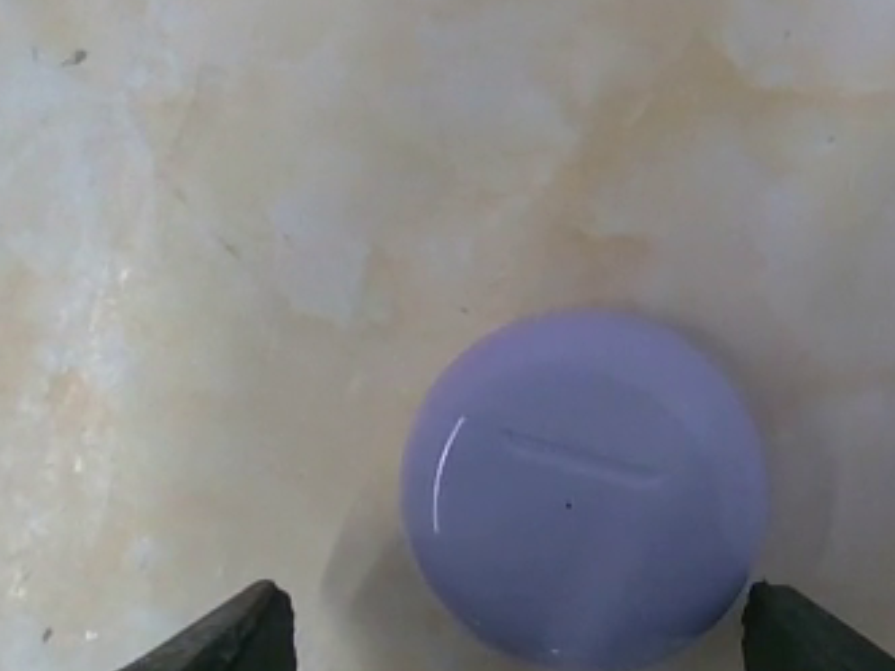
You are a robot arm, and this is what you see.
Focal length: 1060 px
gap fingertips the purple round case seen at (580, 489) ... 0.019 meters
